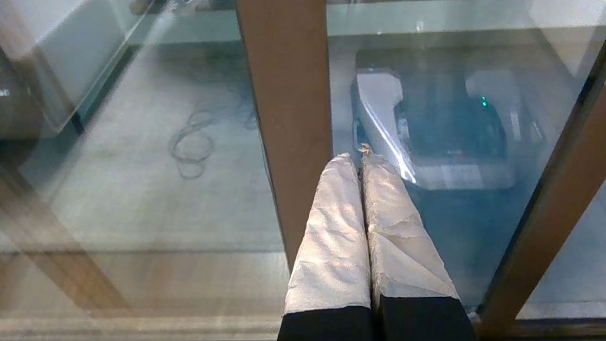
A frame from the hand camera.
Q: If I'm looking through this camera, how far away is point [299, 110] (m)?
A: 0.455
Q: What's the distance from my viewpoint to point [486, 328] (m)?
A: 1.013
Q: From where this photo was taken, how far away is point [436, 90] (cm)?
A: 54.6
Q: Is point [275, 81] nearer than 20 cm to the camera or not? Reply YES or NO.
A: NO
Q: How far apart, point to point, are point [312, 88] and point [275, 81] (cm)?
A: 3.9
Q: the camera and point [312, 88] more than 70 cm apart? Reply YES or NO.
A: NO
